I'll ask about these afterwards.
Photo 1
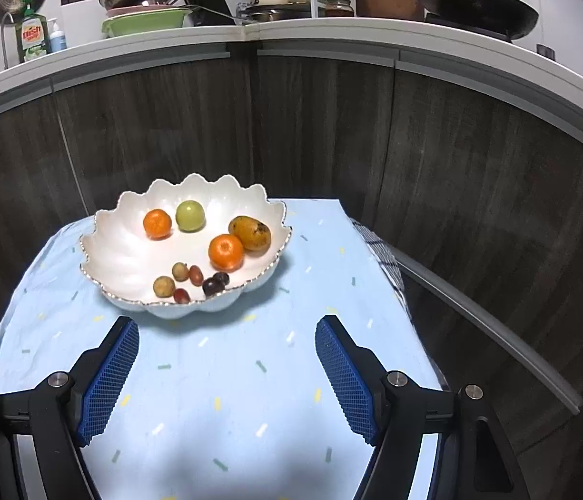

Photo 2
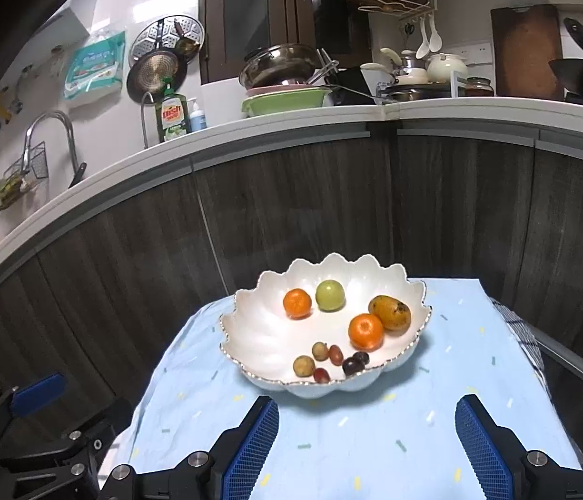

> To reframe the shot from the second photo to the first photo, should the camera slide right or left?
right
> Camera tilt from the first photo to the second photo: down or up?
up
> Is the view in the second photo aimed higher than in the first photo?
yes
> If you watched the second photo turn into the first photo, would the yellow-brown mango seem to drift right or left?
left
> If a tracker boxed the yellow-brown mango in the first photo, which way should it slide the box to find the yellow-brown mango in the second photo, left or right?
right
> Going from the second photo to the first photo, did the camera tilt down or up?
down
